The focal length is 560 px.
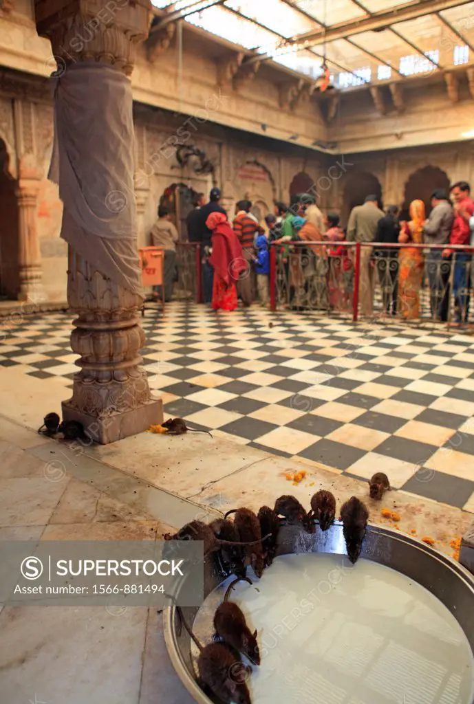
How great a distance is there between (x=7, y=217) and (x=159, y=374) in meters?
5.84

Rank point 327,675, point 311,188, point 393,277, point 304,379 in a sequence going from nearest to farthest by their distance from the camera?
point 327,675, point 304,379, point 393,277, point 311,188

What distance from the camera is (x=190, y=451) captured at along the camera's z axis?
3184mm

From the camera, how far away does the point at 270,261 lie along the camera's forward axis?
28.9 ft

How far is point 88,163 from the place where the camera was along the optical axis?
312 cm

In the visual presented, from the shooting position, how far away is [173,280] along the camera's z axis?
10.5 m

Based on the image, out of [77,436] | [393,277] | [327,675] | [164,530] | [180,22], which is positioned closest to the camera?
[327,675]

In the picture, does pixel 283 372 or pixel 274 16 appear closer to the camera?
pixel 283 372

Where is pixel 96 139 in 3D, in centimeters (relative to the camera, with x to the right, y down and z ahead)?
(-78, -118, 310)

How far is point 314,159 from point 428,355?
447 inches

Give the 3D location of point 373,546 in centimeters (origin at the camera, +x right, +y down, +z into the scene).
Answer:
(48, 69, 196)

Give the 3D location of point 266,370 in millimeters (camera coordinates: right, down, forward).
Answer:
(274, 169, 5145)

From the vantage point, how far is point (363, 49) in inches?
443

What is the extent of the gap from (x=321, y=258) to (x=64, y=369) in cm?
443

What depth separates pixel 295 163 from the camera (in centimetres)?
1511

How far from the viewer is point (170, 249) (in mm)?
10320

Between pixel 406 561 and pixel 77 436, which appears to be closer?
pixel 406 561

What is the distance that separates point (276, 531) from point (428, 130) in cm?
1416

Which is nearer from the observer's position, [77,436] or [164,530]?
[164,530]

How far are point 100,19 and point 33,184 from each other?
635 centimetres

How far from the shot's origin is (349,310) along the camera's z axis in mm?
8562

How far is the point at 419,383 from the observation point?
4699 millimetres

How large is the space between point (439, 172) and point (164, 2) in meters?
10.6
